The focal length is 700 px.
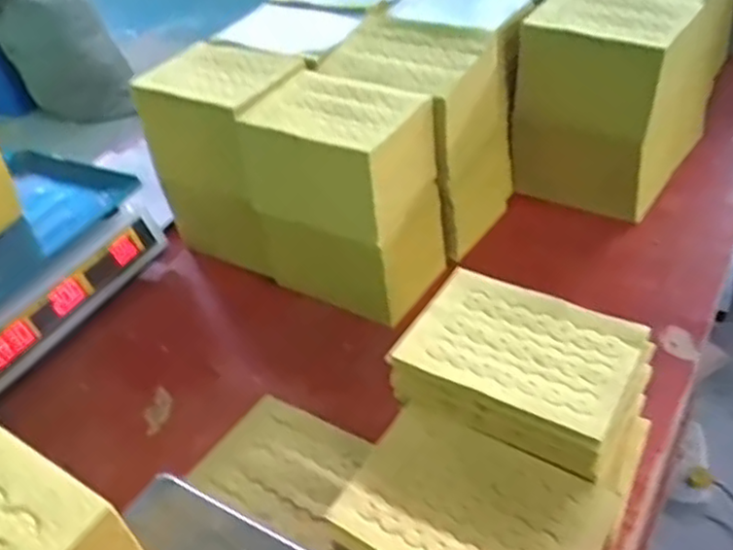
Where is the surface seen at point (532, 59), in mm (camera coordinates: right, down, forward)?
(187, -243, 788)

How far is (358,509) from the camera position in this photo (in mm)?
473

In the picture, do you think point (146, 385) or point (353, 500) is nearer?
point (353, 500)

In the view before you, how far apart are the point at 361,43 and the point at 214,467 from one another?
45.4 centimetres

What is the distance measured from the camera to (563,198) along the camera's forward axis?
95.5 cm

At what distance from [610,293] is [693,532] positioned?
927 millimetres

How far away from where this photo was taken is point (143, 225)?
0.833 m

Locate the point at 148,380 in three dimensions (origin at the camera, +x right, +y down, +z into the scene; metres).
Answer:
(-0.226, 0.109, 0.723)

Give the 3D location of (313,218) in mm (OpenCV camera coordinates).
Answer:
(-53, -57, 694)

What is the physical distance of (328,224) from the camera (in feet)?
2.253

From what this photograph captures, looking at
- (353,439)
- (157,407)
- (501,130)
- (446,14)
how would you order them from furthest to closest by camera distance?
(446,14) → (501,130) → (157,407) → (353,439)

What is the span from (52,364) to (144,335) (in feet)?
0.334

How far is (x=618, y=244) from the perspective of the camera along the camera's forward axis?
791 millimetres

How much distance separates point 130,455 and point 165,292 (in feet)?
0.718

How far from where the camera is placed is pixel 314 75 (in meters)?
0.722

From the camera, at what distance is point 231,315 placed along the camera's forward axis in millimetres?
788

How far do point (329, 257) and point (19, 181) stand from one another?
43.6 cm

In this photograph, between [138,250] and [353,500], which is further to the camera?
[138,250]

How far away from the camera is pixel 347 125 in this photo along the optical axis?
0.643m

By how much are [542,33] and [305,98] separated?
0.275 m

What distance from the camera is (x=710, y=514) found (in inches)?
57.89

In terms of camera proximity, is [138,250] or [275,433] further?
[138,250]

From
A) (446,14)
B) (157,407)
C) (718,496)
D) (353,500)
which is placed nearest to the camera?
(353,500)
